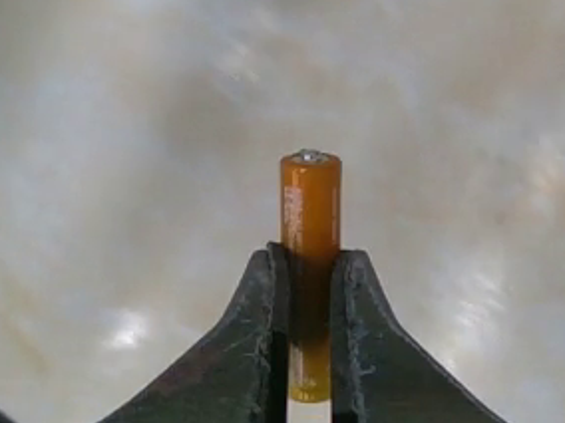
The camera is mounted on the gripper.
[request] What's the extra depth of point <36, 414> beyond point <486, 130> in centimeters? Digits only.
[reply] 6.8
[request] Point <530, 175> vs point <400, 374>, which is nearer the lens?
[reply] point <400, 374>
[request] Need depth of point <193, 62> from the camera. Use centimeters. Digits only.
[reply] 32.0
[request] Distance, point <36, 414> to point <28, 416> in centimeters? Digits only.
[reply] 0.4
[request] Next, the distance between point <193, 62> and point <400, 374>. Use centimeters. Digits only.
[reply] 24.4
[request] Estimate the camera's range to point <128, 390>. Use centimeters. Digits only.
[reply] 33.4
